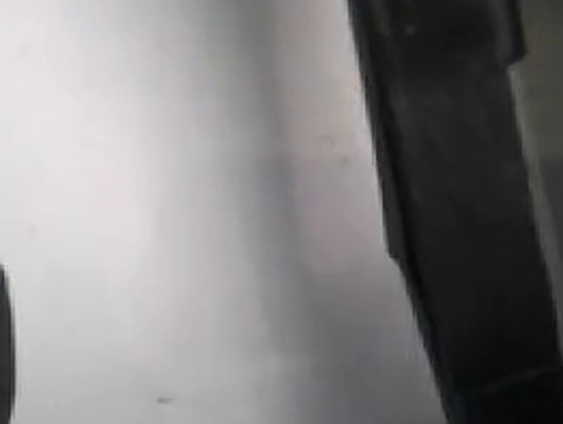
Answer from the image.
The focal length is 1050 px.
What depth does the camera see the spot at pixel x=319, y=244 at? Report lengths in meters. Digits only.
0.154
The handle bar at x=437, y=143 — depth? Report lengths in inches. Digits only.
4.4
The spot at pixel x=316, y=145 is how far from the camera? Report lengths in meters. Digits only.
0.148
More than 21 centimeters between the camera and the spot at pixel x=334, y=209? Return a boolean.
False
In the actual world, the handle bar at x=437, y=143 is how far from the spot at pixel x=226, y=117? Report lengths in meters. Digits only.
0.041
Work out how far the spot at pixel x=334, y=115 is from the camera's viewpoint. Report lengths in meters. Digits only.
0.146
